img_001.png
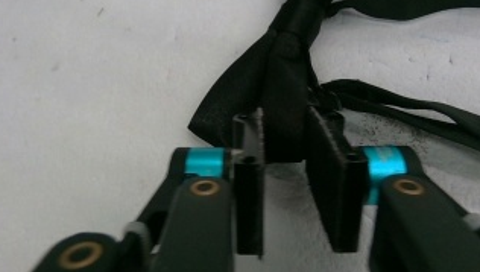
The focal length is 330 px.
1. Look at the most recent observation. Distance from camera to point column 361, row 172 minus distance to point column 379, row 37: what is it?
-5.5 centimeters.
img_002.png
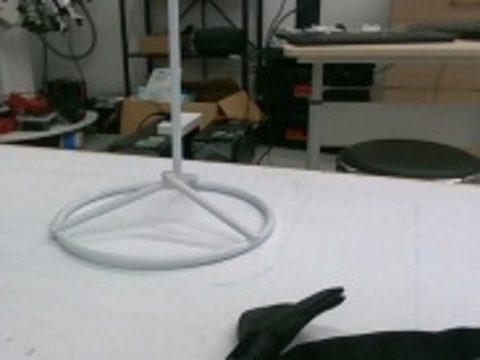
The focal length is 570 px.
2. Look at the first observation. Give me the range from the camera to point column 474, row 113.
Approximately 10.8 centimeters.
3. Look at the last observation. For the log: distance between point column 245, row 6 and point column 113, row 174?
That's roughly 251.7 centimeters.
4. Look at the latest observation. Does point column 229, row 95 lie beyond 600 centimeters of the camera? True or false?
false
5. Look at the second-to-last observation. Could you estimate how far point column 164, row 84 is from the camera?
Estimated at 13.5 centimeters.
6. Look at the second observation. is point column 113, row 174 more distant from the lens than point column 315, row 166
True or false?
false
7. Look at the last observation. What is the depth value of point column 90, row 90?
Looks like 352.3 centimeters.
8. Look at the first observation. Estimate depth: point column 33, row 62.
I'd say 15.2 centimeters.
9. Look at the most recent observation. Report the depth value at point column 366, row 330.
I'd say 24.2 centimeters.
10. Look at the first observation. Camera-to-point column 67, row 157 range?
Maybe 13.3 centimeters.
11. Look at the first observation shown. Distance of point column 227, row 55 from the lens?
Around 13.4 centimeters.
